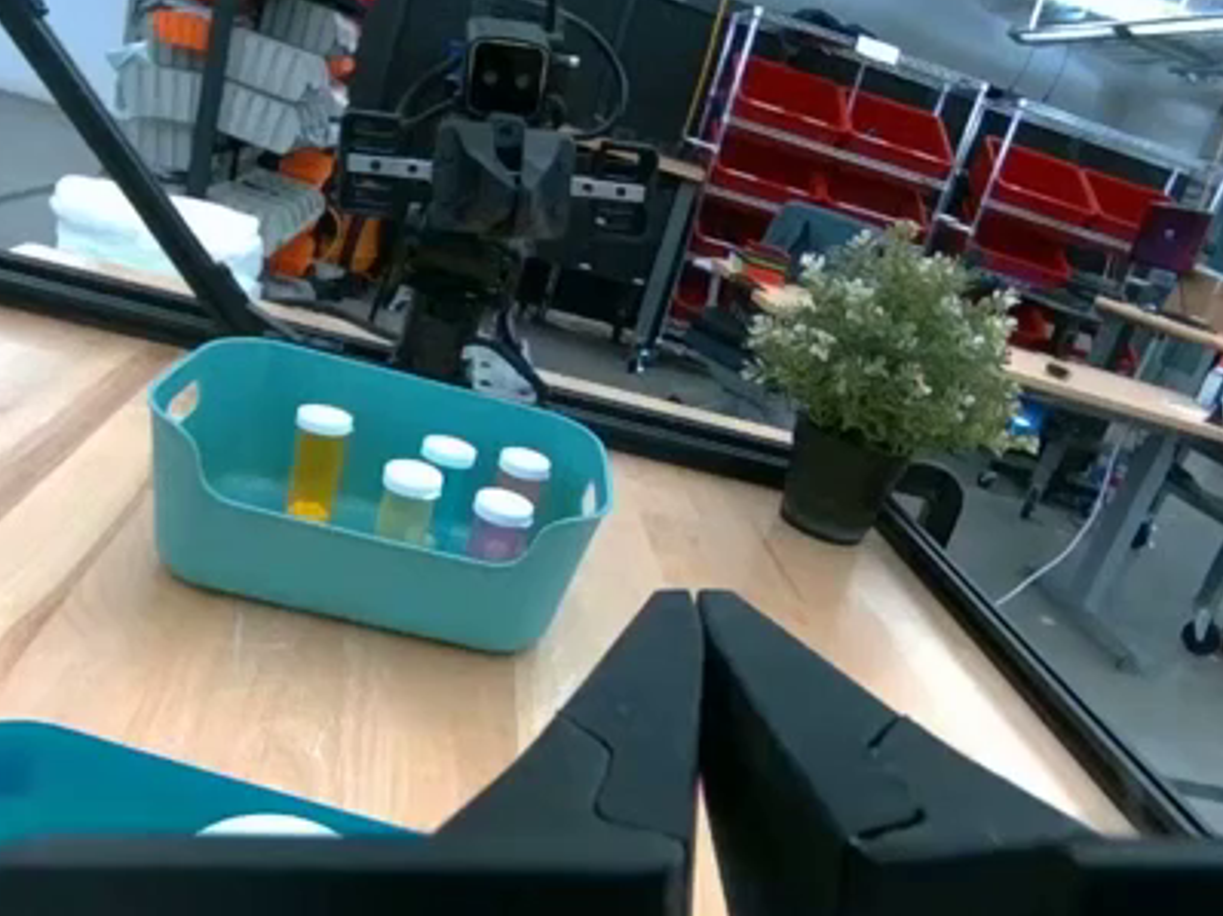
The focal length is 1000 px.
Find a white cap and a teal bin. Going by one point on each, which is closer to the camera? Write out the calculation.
White cap: pixel (326, 421), depth ≈ 47.8 cm
Teal bin: pixel (243, 549), depth ≈ 41.0 cm
Depths: 41.0 < 47.8
Closer to the camera: teal bin
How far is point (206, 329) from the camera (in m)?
0.71
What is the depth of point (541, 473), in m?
0.50
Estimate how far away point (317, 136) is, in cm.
276.8
